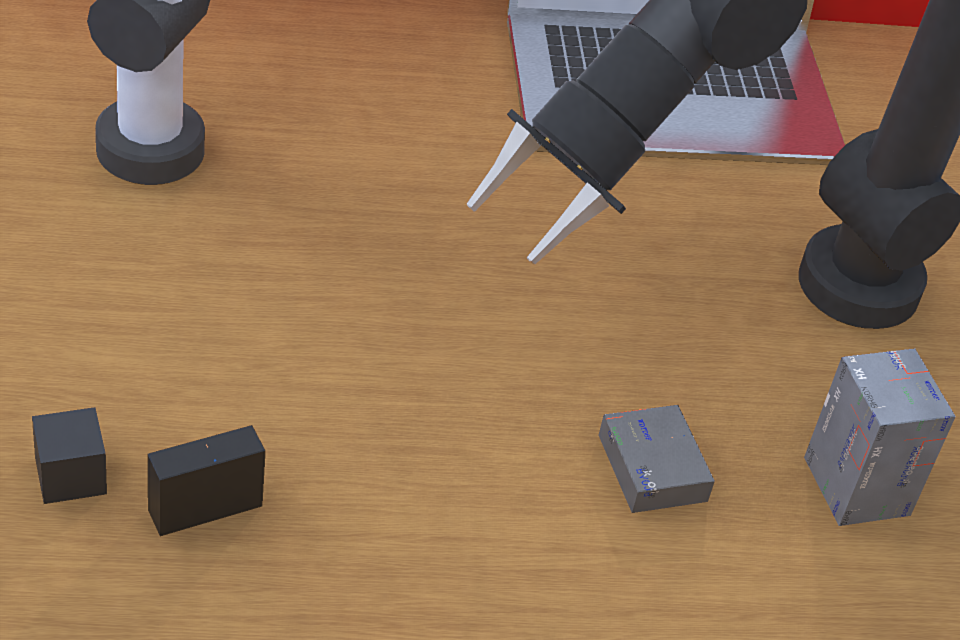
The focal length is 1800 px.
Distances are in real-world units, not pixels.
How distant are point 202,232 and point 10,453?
31.3 cm

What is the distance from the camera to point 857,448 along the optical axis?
1466 millimetres

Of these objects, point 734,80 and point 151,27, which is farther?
point 734,80

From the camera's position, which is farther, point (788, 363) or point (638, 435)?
point (788, 363)

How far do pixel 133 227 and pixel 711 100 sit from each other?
630mm

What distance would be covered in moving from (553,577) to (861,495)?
0.269m

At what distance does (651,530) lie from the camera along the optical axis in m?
1.485

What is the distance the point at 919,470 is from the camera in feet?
4.870

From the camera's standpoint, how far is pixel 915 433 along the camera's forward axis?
1445 mm

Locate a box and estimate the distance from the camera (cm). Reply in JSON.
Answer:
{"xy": [655, 458], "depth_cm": 150.4}

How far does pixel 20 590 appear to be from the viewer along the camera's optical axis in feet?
4.482

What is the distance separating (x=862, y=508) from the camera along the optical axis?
1502 millimetres

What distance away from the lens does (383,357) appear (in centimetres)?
158.9

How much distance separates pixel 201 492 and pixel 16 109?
556mm

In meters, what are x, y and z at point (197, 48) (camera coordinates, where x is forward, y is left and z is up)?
(1.877, 0.295, 0.283)

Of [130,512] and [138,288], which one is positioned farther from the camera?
[138,288]

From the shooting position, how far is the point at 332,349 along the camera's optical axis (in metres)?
1.588

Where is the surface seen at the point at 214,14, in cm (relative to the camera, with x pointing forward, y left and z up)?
(192.3, 28.4, 32.7)
